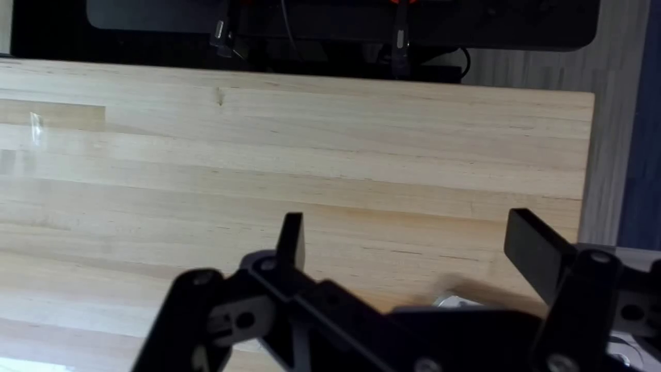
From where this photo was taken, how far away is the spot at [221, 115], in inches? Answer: 19.0 inches
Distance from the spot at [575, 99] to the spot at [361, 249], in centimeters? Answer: 30.4 centimeters
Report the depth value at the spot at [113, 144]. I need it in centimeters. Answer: 50.4 centimeters
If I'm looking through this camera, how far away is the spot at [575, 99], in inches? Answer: 17.1 inches
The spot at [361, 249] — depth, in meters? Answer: 0.473 meters
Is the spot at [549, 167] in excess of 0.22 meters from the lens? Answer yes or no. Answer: yes
